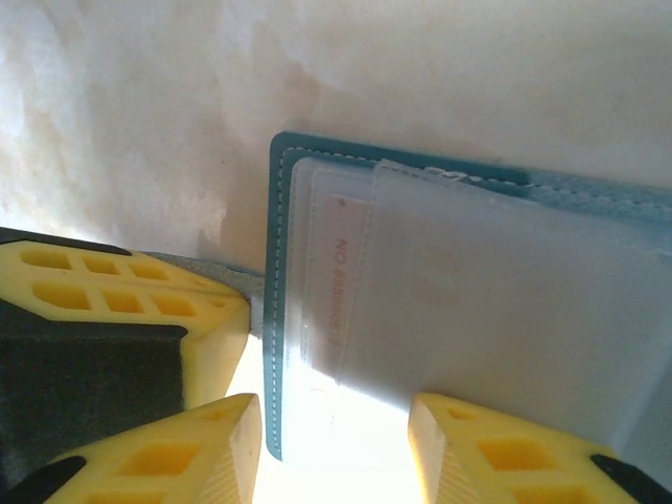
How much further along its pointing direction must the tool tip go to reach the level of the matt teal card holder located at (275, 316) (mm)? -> Still 24 millimeters.
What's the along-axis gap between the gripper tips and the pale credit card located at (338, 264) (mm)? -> Approx. 13 millimeters.
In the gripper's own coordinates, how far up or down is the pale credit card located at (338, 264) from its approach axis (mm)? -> Move the gripper 31 millimeters up.
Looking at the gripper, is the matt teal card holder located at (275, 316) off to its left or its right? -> Left, I think.
